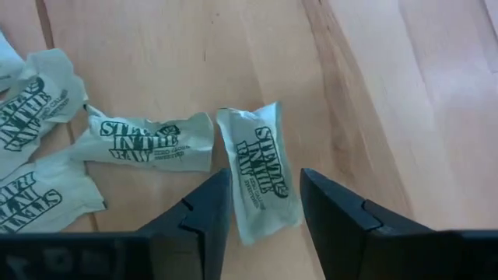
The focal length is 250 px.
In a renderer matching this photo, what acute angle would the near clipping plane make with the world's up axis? Roughly 80°.
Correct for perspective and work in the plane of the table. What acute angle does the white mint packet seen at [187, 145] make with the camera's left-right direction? Roughly 3°.
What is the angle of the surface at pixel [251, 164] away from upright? Roughly 76°.
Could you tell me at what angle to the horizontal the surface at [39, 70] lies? Roughly 11°.
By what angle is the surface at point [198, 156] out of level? Roughly 30°.
